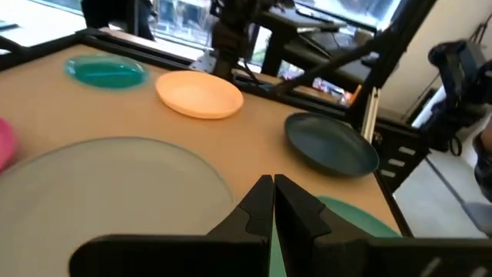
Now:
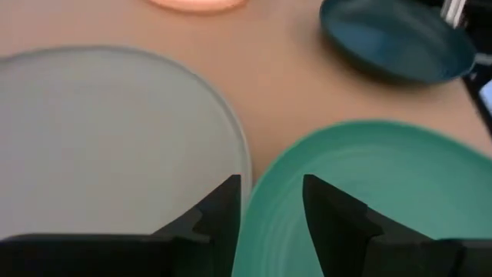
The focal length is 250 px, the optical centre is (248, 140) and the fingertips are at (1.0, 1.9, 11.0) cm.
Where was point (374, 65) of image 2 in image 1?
[317, 163]
